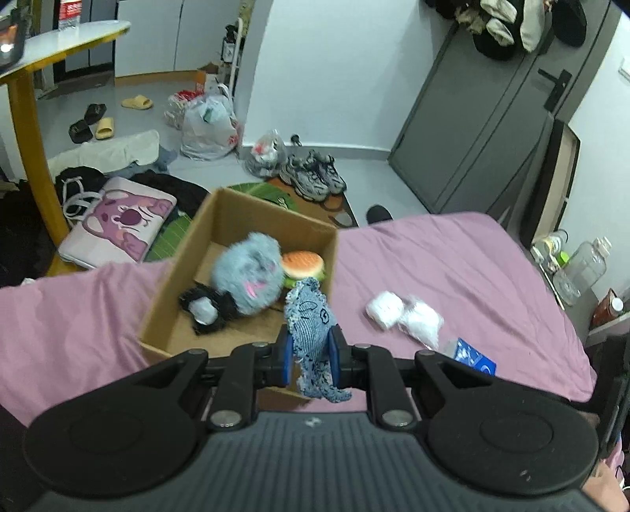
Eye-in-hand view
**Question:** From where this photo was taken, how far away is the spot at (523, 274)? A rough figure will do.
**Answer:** about 53cm

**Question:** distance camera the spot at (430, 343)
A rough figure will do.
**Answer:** about 37cm

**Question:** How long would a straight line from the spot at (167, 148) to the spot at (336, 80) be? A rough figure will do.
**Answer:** about 83cm

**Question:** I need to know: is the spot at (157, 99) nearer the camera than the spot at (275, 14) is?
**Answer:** no

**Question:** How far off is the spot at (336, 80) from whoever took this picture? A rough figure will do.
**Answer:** about 112cm

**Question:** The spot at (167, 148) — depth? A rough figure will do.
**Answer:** about 118cm

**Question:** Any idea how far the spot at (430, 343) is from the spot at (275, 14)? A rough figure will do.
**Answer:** about 114cm

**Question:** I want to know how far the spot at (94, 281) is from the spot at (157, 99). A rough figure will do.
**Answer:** about 170cm

